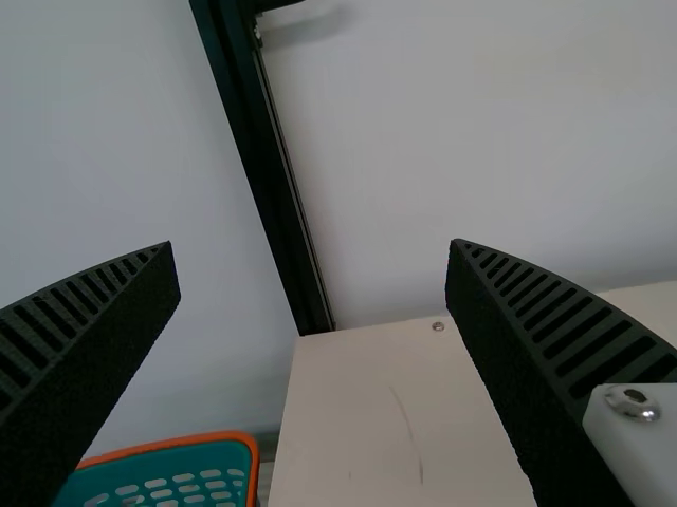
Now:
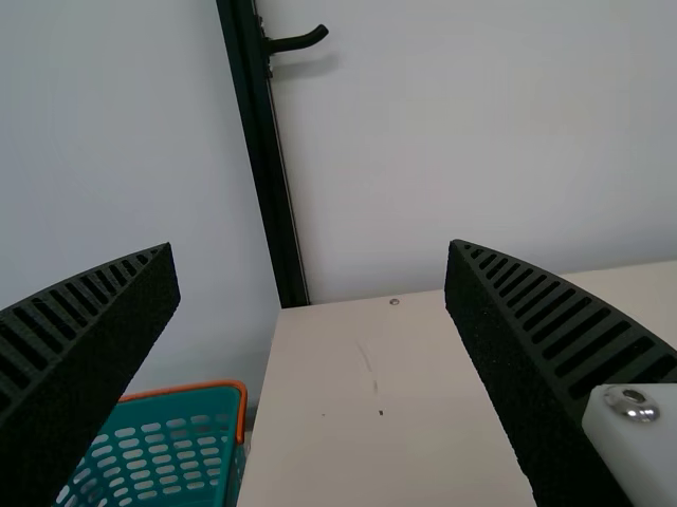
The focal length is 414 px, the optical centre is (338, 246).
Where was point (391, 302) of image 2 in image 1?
[434, 327]
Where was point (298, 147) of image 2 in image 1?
[305, 135]
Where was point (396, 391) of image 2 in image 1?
[447, 470]
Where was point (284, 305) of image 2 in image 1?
[301, 332]
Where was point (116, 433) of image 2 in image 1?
[116, 488]
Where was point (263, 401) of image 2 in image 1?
[275, 481]
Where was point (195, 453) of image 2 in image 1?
[208, 504]
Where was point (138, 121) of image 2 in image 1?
[100, 117]
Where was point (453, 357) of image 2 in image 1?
hidden
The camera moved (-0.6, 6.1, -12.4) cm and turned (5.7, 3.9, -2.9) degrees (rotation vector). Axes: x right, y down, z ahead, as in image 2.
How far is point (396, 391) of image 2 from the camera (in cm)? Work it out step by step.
In image 1: (447, 470)
Lens distortion: small
With the camera's turn undone = (447, 470) rotated by (-5.7, -3.9, 2.9) degrees = (410, 527)
Parallax in y = 527 − 391 = 136 px
Pixels from centre = 527 − 246 = 281 px
Depth = (focal length × move down − pixels from centre × move ahead) ÷ parallax = (414 × 6.1 − 281 × (-12.4)) ÷ 136 = (2525.4 − (-3484.4)) ÷ 136 = 6009.8 ÷ 136 = 44.2 cm
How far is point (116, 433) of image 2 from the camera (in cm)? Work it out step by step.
In image 1: (116, 488)
Lens distortion: small
With the camera's turn undone = (116, 488) rotated by (-5.7, -3.9, 2.9) degrees = (47, 545)
Parallax in y = 545 − 433 = 112 px
Pixels from centre = 545 − 246 = 299 px
Depth = (focal length × move down − pixels from centre × move ahead) ÷ parallax = (414 × 6.1 − 299 × (-12.4)) ÷ 112 = (2525.4 − (-3707.6)) ÷ 112 = 6233 ÷ 112 = 55.7 cm
